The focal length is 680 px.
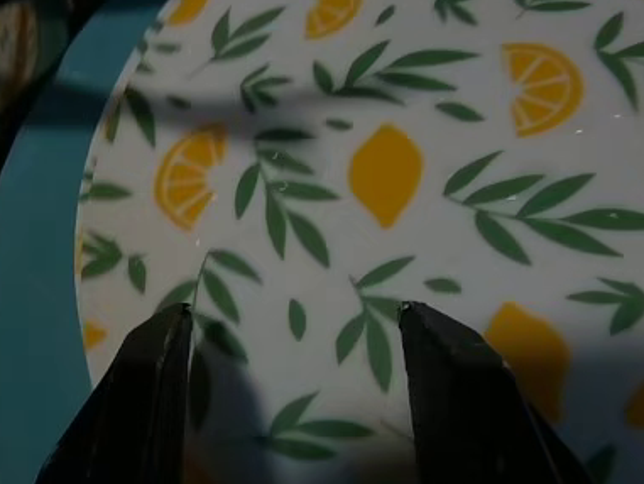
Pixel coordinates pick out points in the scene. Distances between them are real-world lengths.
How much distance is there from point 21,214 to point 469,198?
0.084 meters

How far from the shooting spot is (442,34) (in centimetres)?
14.4

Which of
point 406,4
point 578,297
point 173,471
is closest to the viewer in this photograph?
point 173,471

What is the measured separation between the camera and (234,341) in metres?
0.114

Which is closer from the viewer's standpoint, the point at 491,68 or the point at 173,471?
the point at 173,471

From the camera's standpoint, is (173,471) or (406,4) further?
(406,4)

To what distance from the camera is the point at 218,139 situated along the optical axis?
135 mm

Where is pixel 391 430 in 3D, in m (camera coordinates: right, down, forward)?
(0.010, 0.029, 0.105)

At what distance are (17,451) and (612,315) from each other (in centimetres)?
9.8

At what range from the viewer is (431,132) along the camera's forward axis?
133 millimetres

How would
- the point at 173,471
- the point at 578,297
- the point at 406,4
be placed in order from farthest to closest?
the point at 406,4 → the point at 578,297 → the point at 173,471

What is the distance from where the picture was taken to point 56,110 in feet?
0.459

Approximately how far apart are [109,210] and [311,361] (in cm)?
4.9

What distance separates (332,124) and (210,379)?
0.186 ft

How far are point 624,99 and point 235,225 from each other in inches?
2.94

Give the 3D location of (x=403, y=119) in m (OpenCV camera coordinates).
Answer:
(0.015, -0.024, 0.135)

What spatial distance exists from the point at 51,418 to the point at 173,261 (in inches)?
1.35

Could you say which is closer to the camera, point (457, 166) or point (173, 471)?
point (173, 471)

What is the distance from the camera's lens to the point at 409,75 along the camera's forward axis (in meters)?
0.140

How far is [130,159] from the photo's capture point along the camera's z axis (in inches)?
5.25

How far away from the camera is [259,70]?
144mm

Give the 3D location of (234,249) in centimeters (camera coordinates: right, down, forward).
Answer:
(-1.6, 0.1, 12.2)

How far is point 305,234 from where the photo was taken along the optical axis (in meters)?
0.124
